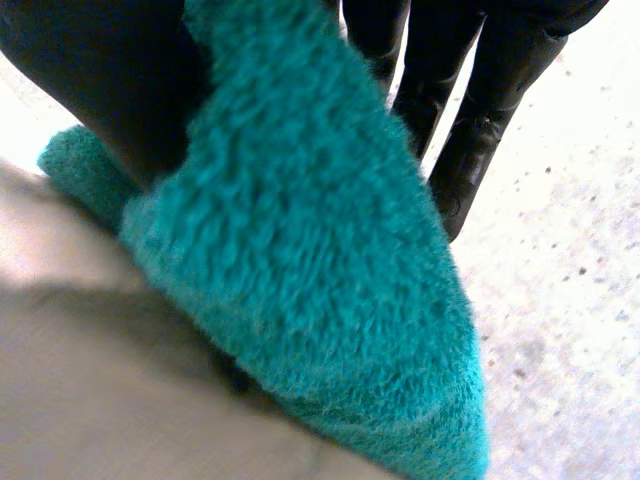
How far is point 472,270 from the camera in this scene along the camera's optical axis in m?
0.494

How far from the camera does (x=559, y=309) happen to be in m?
0.460

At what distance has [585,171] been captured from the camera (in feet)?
1.610

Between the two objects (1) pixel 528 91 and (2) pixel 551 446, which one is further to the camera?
(1) pixel 528 91

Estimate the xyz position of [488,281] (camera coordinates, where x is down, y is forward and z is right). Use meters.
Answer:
(0.055, 0.486, 0.213)

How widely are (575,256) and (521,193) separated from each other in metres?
0.099

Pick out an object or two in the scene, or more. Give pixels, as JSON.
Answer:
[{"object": "teal fleece cloth", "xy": [320, 279]}]

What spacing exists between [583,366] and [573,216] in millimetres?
177

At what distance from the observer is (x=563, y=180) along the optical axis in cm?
49.5

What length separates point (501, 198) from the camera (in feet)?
1.664

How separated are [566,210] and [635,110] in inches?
6.28

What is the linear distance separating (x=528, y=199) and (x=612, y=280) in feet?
0.432

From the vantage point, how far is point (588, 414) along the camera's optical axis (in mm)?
428

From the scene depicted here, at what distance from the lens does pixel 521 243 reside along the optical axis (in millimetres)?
488

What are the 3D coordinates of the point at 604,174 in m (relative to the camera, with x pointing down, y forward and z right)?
(-0.078, 0.485, 0.358)

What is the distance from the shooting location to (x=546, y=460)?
0.427 m

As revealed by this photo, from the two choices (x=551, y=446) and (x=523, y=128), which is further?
(x=523, y=128)
